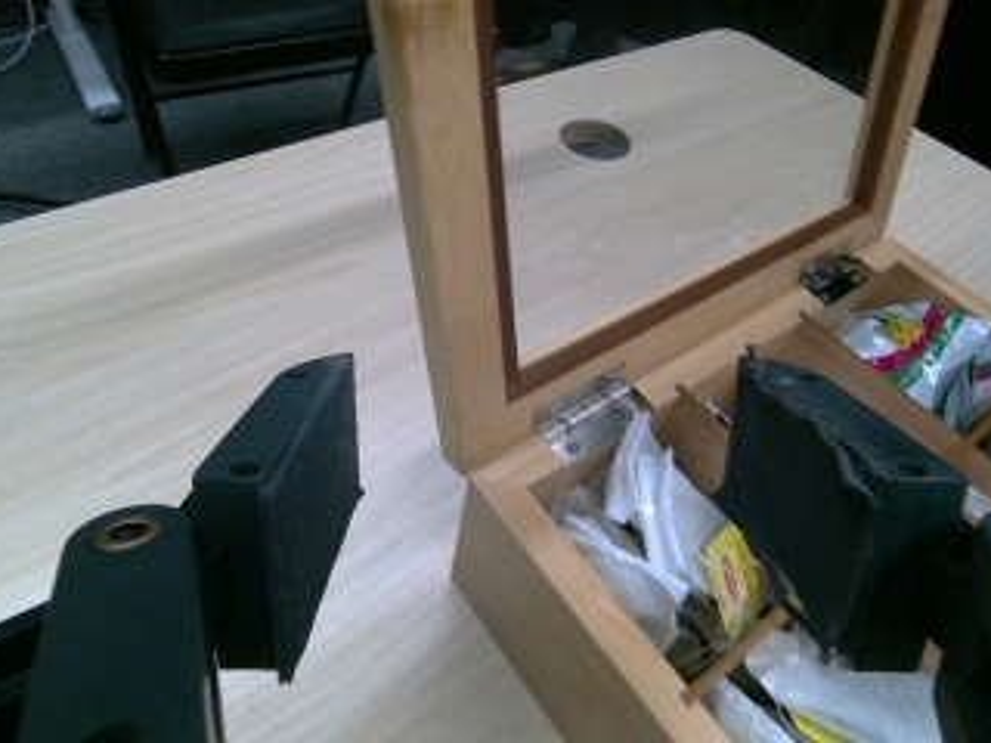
From the image, the width of the hinge located at 583,422 is estimated at 1.8 centimeters.
